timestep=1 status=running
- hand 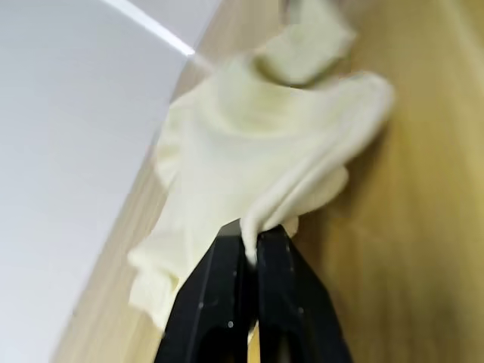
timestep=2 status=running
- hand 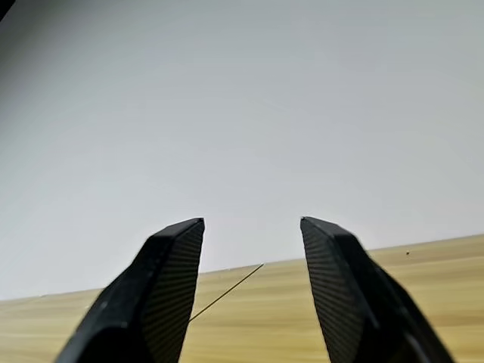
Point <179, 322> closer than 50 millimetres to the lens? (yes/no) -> no
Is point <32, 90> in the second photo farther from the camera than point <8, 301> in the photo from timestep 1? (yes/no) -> yes
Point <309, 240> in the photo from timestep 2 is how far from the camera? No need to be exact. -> approximately 89 millimetres
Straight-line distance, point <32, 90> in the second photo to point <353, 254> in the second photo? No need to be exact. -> approximately 1267 millimetres
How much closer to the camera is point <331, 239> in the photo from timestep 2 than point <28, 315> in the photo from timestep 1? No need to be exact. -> 422 millimetres
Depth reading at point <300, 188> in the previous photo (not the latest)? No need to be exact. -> approximately 80 millimetres
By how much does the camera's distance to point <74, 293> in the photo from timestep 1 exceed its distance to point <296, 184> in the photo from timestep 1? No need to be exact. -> approximately 467 millimetres
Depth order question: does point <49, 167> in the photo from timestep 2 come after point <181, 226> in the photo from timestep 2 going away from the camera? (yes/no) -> yes
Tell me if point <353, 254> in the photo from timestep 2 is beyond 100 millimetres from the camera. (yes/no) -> no
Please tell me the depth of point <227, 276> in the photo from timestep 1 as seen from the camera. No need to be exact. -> approximately 62 millimetres
